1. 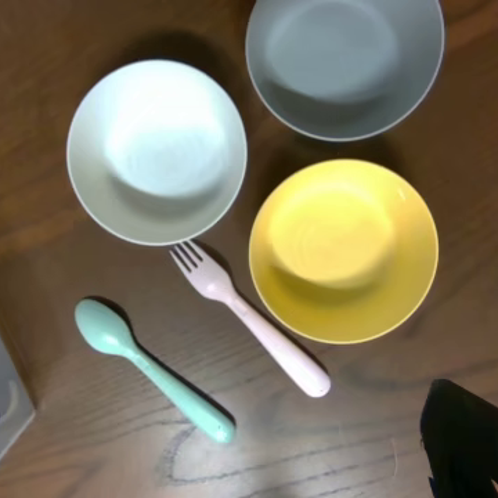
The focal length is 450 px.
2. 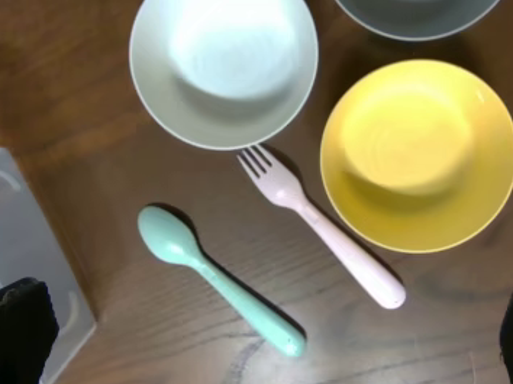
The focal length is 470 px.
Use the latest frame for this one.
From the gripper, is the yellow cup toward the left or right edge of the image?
right

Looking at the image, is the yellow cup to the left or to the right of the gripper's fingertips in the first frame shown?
right

